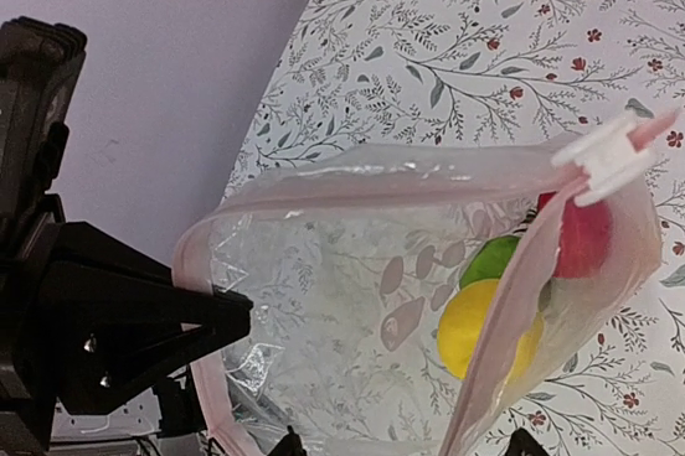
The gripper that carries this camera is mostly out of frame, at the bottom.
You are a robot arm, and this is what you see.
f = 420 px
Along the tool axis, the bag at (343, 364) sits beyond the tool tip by 305 millimeters.
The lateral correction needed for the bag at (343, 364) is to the left.
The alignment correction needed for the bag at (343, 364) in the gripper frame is 65 millimeters left and 252 millimeters down.
